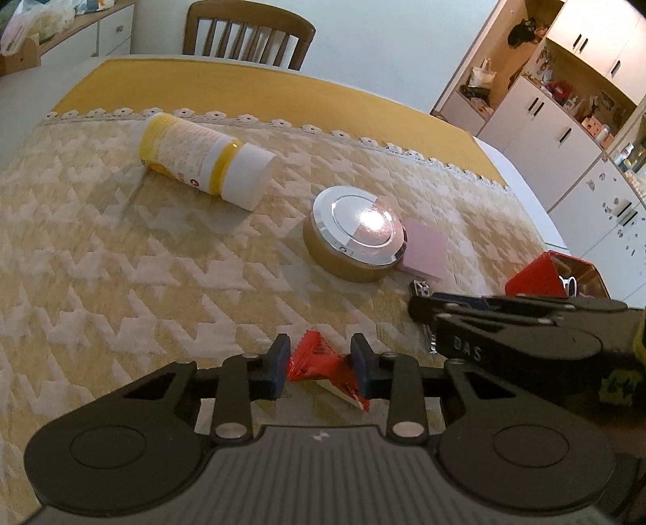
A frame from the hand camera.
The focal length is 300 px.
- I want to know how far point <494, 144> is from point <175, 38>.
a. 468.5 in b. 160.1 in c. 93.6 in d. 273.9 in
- c. 93.6 in
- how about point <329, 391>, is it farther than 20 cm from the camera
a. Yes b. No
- b. No
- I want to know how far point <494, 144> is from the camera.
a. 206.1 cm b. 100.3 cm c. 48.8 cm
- a. 206.1 cm
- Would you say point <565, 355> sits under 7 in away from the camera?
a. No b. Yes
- b. Yes
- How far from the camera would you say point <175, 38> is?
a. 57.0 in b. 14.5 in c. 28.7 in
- c. 28.7 in
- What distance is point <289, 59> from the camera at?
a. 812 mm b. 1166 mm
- a. 812 mm
